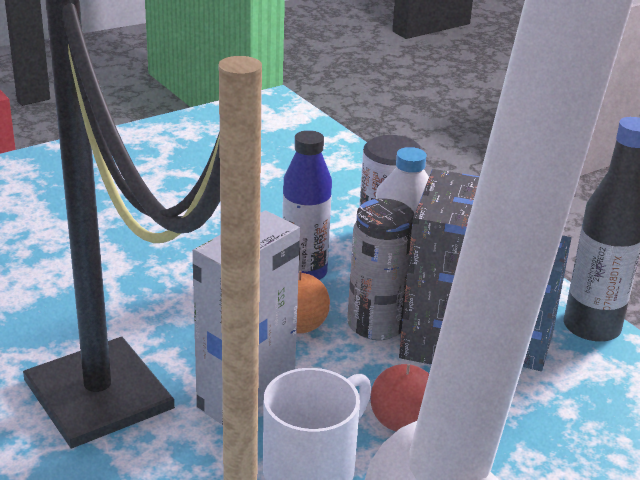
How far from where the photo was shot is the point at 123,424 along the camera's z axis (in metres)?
0.97

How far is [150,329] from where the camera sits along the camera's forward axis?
1.10 metres

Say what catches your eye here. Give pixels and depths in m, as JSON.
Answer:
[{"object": "mug", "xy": [312, 409], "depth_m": 0.955}]

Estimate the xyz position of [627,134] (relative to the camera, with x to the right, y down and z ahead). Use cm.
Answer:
(28.2, -9.7, 100.4)

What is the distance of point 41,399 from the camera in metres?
0.99

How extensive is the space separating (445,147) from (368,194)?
183.8cm

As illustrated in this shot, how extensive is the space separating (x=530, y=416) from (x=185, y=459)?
0.32 m

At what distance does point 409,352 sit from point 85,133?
39.4 cm

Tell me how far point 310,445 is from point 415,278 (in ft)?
0.71

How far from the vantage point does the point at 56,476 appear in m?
0.92

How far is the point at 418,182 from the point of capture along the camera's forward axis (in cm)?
110.9

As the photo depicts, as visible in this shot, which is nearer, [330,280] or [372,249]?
[372,249]

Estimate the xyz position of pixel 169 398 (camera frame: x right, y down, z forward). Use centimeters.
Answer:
(-13.6, 14.4, 99.0)

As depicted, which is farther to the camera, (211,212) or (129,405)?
(129,405)

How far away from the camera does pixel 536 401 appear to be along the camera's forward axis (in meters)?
1.03

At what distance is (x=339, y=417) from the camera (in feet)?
3.10

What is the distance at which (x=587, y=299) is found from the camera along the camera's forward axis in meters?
1.09

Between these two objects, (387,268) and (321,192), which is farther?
(321,192)
